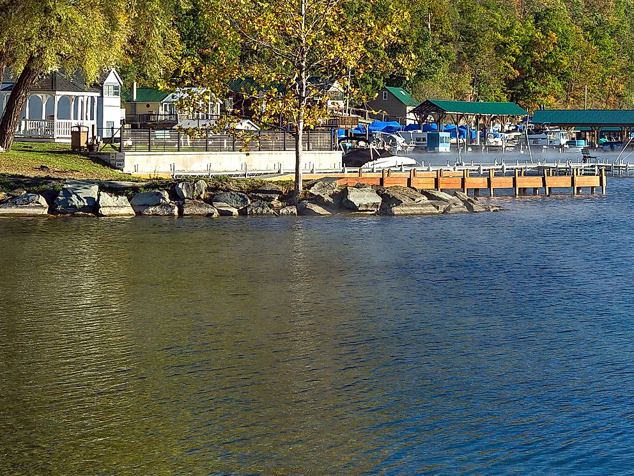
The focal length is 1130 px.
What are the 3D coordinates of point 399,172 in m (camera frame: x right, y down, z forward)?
(4.52, -3.55, 61.34)

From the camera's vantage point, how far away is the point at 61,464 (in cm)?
1267

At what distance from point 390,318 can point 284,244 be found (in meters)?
15.0

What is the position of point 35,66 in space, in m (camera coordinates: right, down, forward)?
(-12.90, -8.03, 55.04)

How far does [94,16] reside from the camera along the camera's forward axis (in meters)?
51.1

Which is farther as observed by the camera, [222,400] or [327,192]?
[327,192]

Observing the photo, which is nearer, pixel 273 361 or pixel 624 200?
pixel 273 361

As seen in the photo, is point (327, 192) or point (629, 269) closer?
point (629, 269)

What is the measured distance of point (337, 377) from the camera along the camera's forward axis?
16873mm

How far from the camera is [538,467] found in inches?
482

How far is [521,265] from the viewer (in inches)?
1234

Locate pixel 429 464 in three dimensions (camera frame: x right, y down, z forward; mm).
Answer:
(1246, 2472, 12446)

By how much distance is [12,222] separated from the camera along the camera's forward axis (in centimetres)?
4278

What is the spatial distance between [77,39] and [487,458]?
41.5 m

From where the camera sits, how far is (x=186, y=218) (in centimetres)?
4710

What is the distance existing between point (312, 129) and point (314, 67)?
1604 cm

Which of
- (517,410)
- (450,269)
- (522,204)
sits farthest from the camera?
(522,204)

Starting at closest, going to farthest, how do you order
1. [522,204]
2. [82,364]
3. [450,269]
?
1. [82,364]
2. [450,269]
3. [522,204]

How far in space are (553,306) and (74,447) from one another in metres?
13.0

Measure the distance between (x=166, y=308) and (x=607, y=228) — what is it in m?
25.8

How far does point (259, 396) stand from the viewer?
1573 centimetres

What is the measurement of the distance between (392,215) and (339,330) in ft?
99.3

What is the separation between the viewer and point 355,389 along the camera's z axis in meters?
16.1
